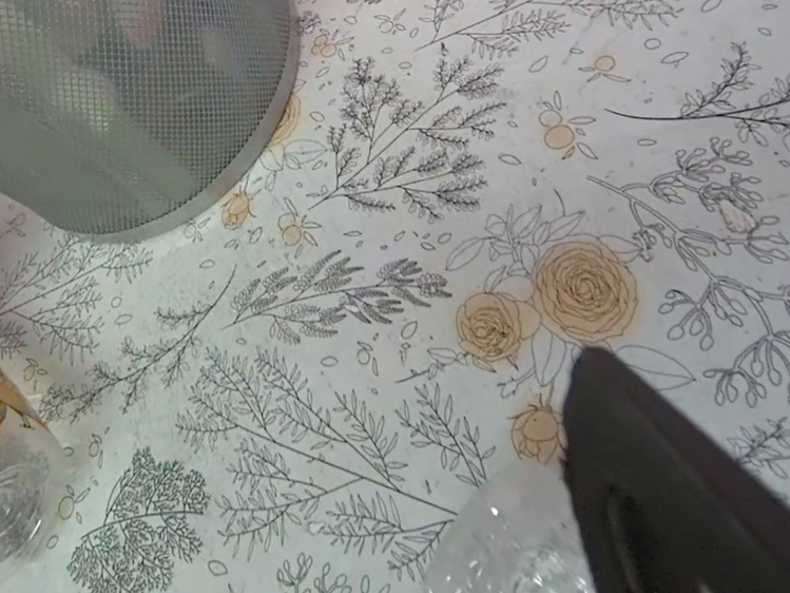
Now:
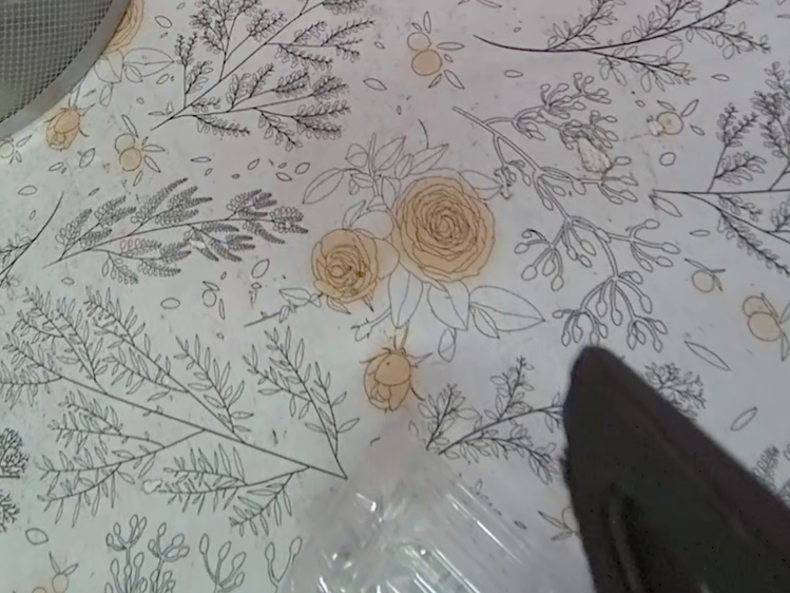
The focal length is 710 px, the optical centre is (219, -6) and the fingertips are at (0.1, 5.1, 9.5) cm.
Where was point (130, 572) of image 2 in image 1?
out of view
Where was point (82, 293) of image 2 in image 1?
[253, 352]
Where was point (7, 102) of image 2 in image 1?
[188, 185]
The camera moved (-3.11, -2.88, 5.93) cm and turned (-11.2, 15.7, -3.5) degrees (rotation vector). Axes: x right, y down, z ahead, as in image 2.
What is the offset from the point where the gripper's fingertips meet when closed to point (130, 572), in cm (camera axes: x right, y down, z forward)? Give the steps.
Match in image 1: out of view, so can't triangulate
Depth ≈ 25.8 cm
Right of the camera ≈ -3.3 cm
Down from the camera ≈ 19.6 cm
Offset = (right, down, depth) − fingertips = (-3.3, 19.6, 25.8) − (0.1, 5.1, 9.5) = (-3.4, 14.5, 16.3) cm
Would closing now pinch that exact spot? no
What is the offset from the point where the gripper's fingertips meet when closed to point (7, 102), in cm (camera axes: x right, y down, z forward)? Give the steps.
Match in image 1: (188, 185)
Lens distortion: small, but non-square pixels can throw off triangulation
Depth ≈ 32.2 cm
Right of the camera ≈ -9.6 cm
Down from the camera ≈ 4.6 cm
Offset = (right, down, depth) − fingertips = (-9.6, 4.6, 32.2) − (0.1, 5.1, 9.5) = (-9.7, -0.5, 22.7) cm
Would closing now pinch that exact spot? no
